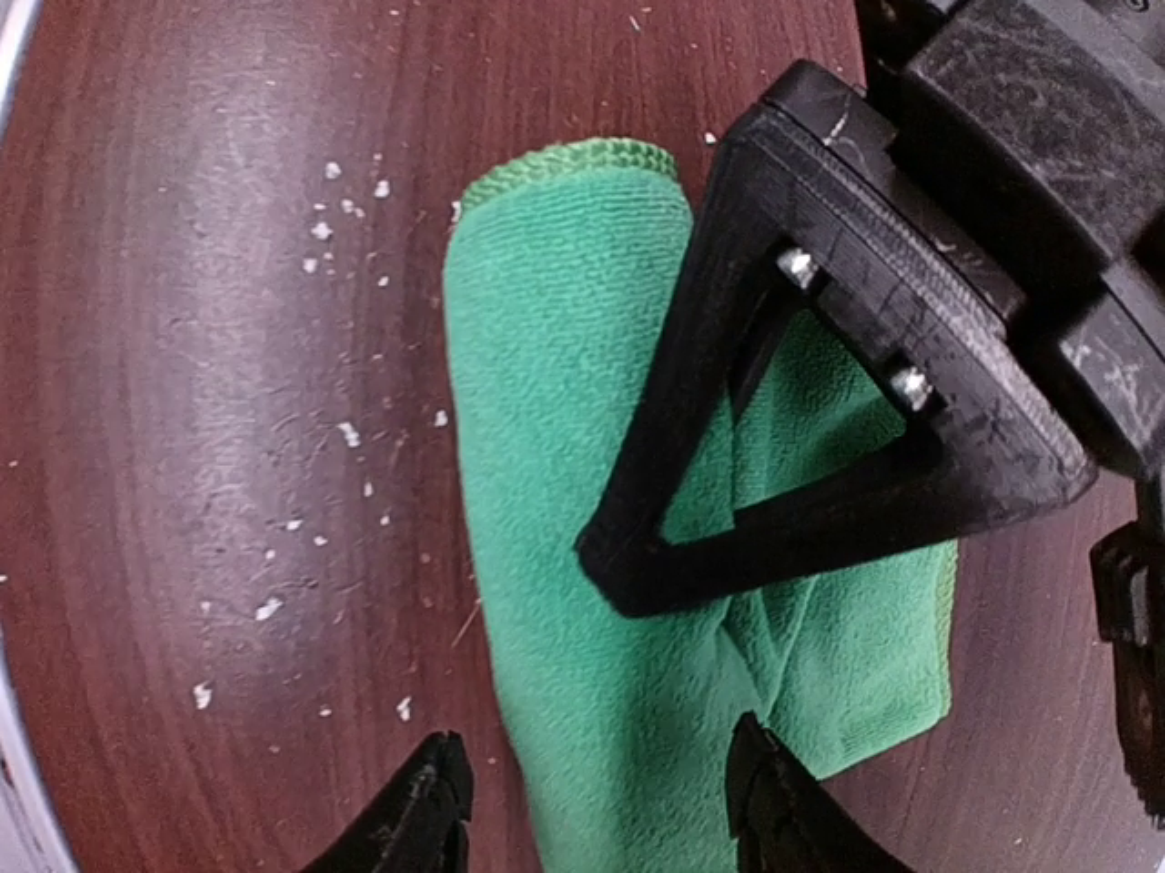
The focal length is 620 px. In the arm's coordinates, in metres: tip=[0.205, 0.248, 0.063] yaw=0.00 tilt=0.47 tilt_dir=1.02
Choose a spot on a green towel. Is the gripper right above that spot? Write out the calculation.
Green towel: at (621, 710)
Going straight down, the gripper lands at: (584, 730)
Error right in the image ≈ 0.007 m
Error up in the image ≈ 0.004 m
Image right, in the arm's axes = (cos(yaw), sin(yaw)) = (cos(0.00), sin(0.00)) = (1.000, 0.000)
Image up, in the arm's axes = (-sin(yaw), cos(yaw)) = (0.000, 1.000)
Move = error right × image right + error up × image up = 0.007 × (1.000, 0.000) + 0.004 × (0.000, 1.000) = (0.007, 0.004) m
Target = tip + move = (0.205, 0.248) + (0.007, 0.004) = (0.212, 0.252) m
Length of the move = √(0.007² + 0.004²) = 0.008 m
Lined up (within 0.02 m)? 0.008 < 0.02, so yes
